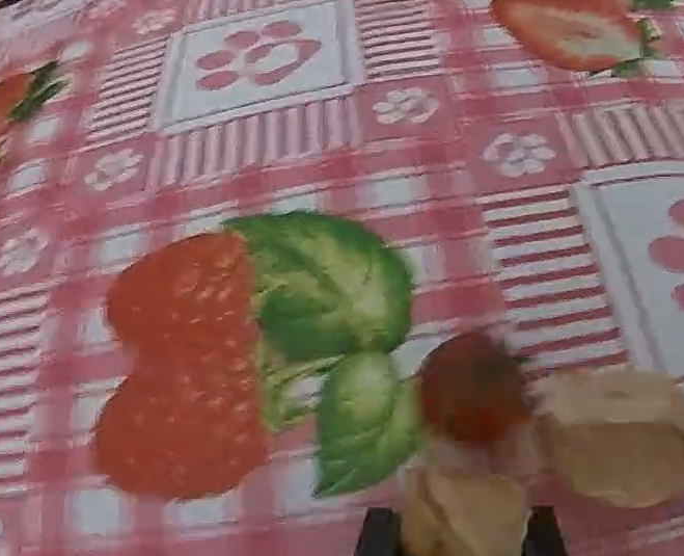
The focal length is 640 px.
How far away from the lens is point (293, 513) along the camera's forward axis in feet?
0.42

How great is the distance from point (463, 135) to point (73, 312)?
12.4 centimetres

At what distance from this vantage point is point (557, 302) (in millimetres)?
147

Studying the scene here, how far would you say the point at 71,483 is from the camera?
14.2cm

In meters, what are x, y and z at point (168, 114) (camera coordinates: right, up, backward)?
(-0.062, 0.058, -0.216)

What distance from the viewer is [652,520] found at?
0.11 m

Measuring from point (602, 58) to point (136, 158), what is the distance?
16.1cm

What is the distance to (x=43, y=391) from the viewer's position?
159 millimetres

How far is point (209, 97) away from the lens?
0.22 m

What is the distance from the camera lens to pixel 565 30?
21.1 cm

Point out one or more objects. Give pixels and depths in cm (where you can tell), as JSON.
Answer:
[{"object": "husked fruit", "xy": [462, 544], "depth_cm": 10.2}, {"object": "cherry tomato", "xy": [472, 388]}]

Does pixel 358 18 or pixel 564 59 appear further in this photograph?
pixel 358 18

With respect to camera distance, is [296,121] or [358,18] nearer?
[296,121]

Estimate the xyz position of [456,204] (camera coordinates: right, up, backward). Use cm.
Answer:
(3.0, 2.0, -17.0)

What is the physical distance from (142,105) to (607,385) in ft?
0.61

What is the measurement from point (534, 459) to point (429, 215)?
2.83 inches

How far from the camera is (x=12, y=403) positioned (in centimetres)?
15.9

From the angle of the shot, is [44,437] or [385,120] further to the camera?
[385,120]
